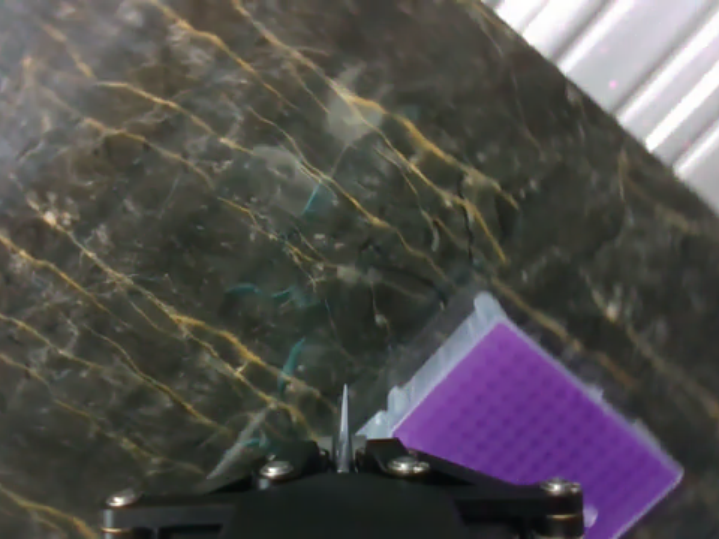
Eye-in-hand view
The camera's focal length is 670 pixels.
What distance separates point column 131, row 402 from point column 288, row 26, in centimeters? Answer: 21.7 centimeters
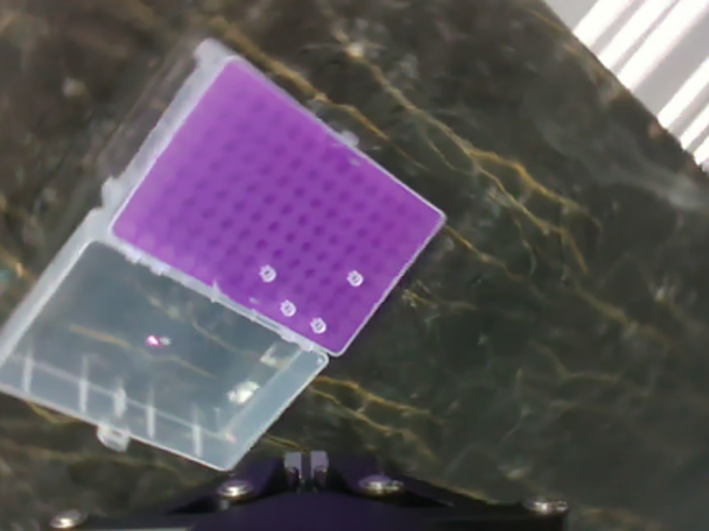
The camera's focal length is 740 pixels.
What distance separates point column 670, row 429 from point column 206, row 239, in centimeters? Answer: 38.3 centimeters
